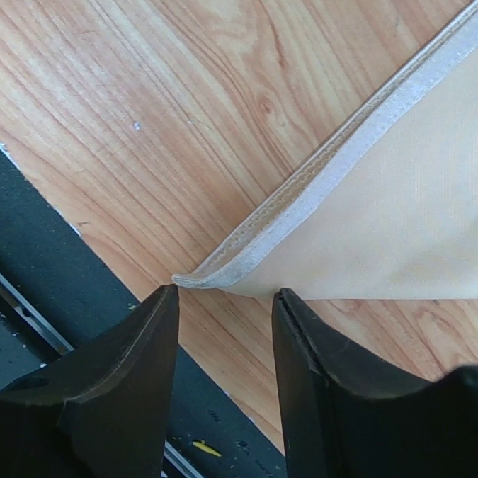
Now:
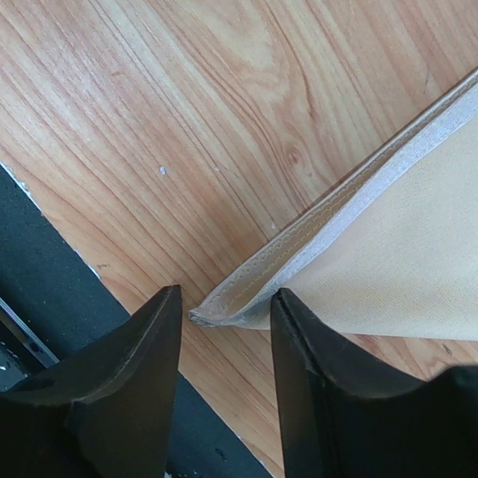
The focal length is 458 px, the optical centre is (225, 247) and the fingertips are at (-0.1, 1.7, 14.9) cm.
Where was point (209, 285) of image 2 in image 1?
[193, 244]
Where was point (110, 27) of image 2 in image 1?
out of view
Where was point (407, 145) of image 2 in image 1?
[384, 104]
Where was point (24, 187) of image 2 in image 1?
[3, 148]
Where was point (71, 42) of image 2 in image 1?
[41, 2]
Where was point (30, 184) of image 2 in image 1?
[9, 144]
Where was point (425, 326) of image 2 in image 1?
[418, 287]
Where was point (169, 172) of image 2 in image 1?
[143, 127]
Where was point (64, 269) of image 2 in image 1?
[50, 233]
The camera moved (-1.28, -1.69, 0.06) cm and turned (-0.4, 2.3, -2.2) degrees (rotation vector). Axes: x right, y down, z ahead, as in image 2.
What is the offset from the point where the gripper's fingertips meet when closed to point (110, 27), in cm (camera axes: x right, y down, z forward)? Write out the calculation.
Same point in image 1: out of view, so can't triangulate
Estimated depth: about 13.3 cm
Right of the camera = (x - centre x) * depth / focal length = (110 - 225) * 13.3 / 458 = -3.3 cm
Down from the camera = (y - centre y) * depth / focal length = (27 - 247) * 13.3 / 458 = -6.4 cm
From the fingertips = (right, down, depth) - fingertips = (-3.3, -6.4, 13.3) - (-0.1, 1.7, 14.9) = (-3.2, -8.1, -1.6) cm
Between the fingers? no
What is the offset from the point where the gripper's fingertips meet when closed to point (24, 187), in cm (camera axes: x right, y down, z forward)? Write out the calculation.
Same point in image 1: (3, 148)
Lens distortion: small
With the camera's turn undone = (3, 148) rotated by (0.4, -2.3, 2.2) degrees = (-16, 134)
Shift in y = 134 - 187 = -53 px
Pixels from centre = 134 - 247 = -113 px
Depth = (focal length * move down - pixels from centre * move ahead) / shift = (458 * (-1.69) - (-113) * 0.06) / (-53) = (-774.02 - (-6.78)) / (-53) = -767.24 / (-53) = 14.5 cm
Right of the camera = (x - centre x) * depth / focal length = (24 - 225) * 14.5 / 458 = -6.4 cm
Down from the camera = (y - centre y) * depth / focal length = (187 - 247) * 14.5 / 458 = -1.9 cm
From the fingertips = (right, down, depth) - fingertips = (-6.4, -1.9, 14.5) - (-0.1, 1.7, 14.9) = (-6.3, -3.6, -0.4) cm
Between the fingers? no
